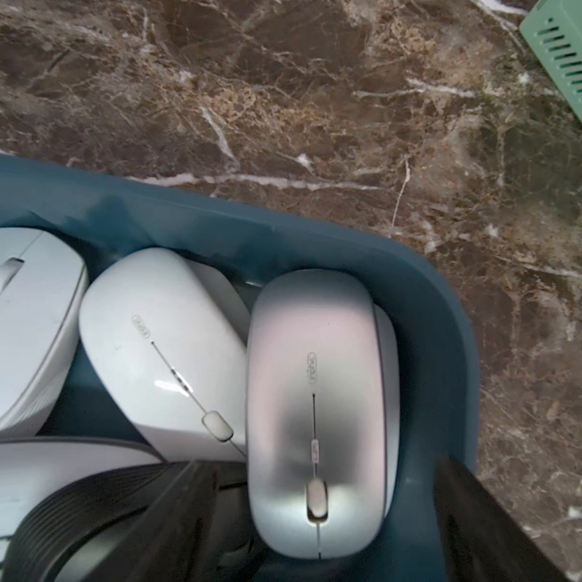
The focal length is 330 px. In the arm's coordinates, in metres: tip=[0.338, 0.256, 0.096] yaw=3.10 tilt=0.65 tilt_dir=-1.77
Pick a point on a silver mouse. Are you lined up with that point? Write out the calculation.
Silver mouse: pixel (319, 463)
Spot straight below the gripper: (312, 447)
Offset right in the image ~ 0.003 m
Offset up in the image ~ -0.006 m
Image right, in the arm's axes = (cos(yaw), sin(yaw)) = (cos(3.10), sin(3.10)) = (-0.999, 0.042)
Image up, in the arm's axes = (-sin(yaw), cos(yaw)) = (-0.042, -0.999)
Move = offset right * image right + offset up * image up = 0.003 * (-0.999, 0.042) + (-0.006) * (-0.042, -0.999) = (-0.003, 0.006) m
Target = tip + move = (0.338, 0.256) + (-0.003, 0.006) = (0.335, 0.262) m
Distance to move = sqrt((-0.003)**2 + 0.006**2) = 0.007 m
Lined up (within 0.02 m)? 0.007 < 0.02, so yes
